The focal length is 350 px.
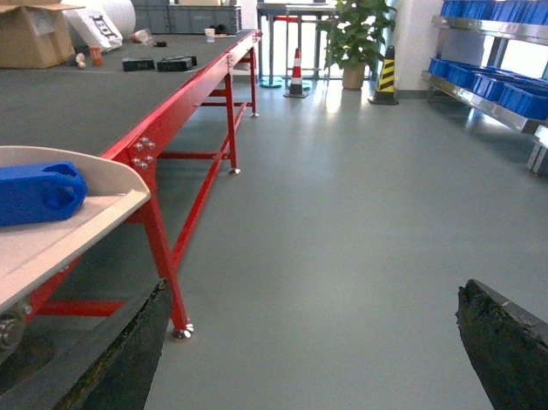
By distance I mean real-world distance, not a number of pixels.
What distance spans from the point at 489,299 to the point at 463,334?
1.4 cm

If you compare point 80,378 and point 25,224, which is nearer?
point 80,378

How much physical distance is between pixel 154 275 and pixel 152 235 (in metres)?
0.62

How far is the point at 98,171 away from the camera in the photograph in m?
0.35

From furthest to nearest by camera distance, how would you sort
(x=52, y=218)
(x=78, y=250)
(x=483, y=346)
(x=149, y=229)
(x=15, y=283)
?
(x=149, y=229) → (x=52, y=218) → (x=78, y=250) → (x=15, y=283) → (x=483, y=346)

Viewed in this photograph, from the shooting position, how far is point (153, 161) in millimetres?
935

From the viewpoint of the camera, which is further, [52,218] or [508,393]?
[52,218]

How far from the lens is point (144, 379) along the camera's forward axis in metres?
0.08

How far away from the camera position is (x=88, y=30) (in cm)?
191.9

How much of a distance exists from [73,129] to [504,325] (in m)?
1.03

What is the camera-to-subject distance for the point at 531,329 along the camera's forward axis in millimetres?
75

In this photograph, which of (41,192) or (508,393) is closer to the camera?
(508,393)

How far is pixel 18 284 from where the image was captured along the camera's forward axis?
23.4 cm

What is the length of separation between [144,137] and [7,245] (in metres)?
0.66

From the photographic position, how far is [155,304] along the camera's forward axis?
0.284 ft

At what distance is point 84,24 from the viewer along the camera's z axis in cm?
190.3

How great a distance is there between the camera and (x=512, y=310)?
81 mm

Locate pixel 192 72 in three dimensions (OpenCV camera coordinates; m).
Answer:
(-0.345, -0.566, 1.486)

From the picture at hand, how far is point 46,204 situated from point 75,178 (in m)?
0.03

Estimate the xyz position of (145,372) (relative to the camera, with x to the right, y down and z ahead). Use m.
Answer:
(-0.031, 0.041, 0.084)

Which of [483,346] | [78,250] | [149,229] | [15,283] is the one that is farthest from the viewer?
[149,229]

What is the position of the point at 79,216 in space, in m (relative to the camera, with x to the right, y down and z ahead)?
(-0.179, 0.010, 0.320)

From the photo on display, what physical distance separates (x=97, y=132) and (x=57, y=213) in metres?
0.66
